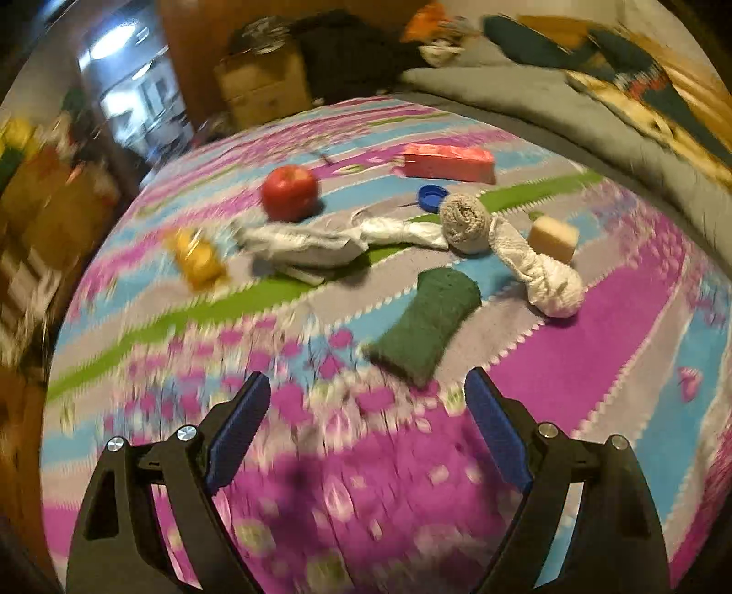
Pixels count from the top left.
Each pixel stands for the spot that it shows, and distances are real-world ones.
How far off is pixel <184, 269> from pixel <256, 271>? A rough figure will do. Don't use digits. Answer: Eighty-five millimetres.
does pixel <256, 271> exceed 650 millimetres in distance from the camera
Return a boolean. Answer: False
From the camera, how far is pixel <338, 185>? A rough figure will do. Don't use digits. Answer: Three hundred eighty-four millimetres.
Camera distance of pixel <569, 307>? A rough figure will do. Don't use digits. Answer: One hundred sixty-three millimetres.
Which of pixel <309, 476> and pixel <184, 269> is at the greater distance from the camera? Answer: Pixel <184, 269>.
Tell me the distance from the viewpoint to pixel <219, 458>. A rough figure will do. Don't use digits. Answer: Sixty-three millimetres.
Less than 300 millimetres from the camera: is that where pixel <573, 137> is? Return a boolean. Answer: False
